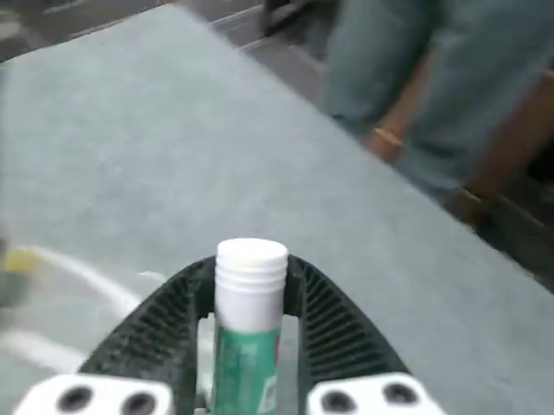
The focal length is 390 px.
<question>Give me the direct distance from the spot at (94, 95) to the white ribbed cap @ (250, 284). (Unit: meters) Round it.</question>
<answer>~0.48m</answer>
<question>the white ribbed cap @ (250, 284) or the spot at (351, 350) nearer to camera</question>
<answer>The spot at (351, 350) is nearer the lens.</answer>
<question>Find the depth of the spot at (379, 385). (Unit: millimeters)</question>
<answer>75mm.</answer>
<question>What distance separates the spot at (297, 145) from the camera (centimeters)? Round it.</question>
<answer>Looks like 50cm.</answer>
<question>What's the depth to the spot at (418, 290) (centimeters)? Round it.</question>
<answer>Roughly 41cm from the viewpoint.</answer>
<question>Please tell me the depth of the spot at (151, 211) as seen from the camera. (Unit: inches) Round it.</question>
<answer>Somewhere near 17in.</answer>
